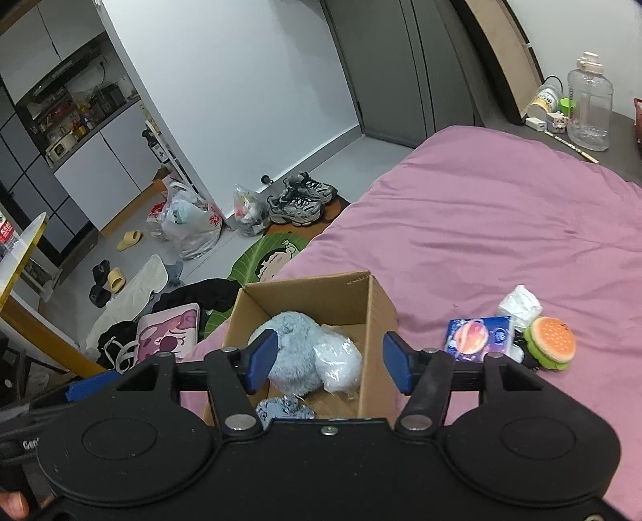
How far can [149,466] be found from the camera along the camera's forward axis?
0.038m

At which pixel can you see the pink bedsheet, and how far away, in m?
(501, 224), 0.373 m

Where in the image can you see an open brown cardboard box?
(377, 316)

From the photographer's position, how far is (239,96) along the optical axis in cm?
109.1

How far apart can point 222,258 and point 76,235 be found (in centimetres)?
215.5

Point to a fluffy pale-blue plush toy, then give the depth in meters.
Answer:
(287,344), 0.296 meters

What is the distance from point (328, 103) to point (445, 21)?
100.4 cm

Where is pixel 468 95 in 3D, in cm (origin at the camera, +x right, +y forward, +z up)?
(54.7, 95.2, 67.6)

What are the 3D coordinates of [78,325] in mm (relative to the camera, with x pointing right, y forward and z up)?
(-1565, 1356, -368)

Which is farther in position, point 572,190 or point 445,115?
point 445,115

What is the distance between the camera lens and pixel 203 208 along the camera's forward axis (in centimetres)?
124.0

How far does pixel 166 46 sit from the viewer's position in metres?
0.782

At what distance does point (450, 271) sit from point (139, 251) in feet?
5.821

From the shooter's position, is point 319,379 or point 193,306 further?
point 193,306

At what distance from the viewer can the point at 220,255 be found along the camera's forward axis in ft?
4.191

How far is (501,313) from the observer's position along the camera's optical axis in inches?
11.25

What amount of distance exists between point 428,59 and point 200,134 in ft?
3.229

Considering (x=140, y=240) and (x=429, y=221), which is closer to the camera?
(x=429, y=221)

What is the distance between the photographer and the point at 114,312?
1241mm

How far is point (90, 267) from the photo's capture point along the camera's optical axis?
1.753 meters
